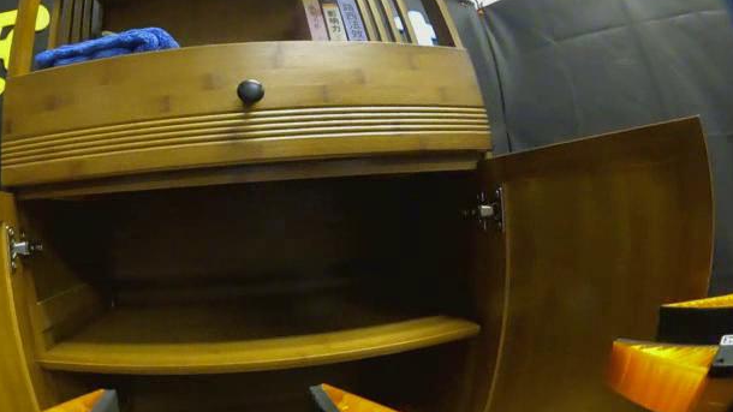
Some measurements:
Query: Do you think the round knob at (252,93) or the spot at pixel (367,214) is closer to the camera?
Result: Going with the round knob at (252,93).
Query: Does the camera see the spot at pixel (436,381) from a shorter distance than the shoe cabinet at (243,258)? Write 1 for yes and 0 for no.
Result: 1
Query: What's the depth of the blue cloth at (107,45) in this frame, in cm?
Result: About 34.9 centimetres.
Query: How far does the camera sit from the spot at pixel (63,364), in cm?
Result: 29.2 centimetres.
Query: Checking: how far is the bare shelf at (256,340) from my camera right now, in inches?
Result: Approximately 16.6 inches.
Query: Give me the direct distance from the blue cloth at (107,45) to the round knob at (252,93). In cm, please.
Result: Around 21.5 centimetres.
